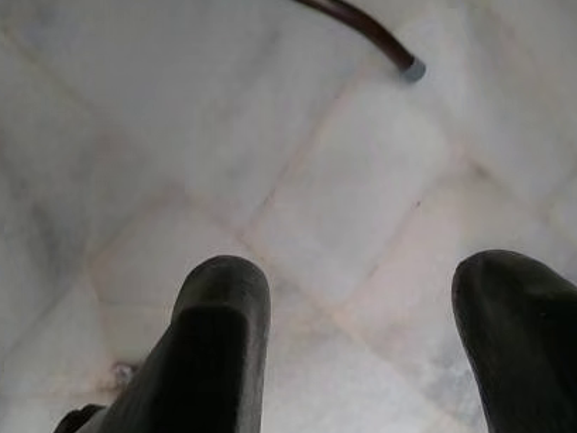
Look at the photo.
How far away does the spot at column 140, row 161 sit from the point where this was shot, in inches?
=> approx. 25.3 inches
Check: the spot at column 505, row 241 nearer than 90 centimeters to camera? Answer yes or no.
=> yes
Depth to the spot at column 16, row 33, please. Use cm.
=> approx. 64.8 centimeters
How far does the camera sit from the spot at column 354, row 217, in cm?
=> approx. 65.7 centimeters
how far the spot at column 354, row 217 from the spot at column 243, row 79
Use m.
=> approx. 0.203 meters
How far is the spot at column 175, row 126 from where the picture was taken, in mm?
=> approx. 652 millimeters
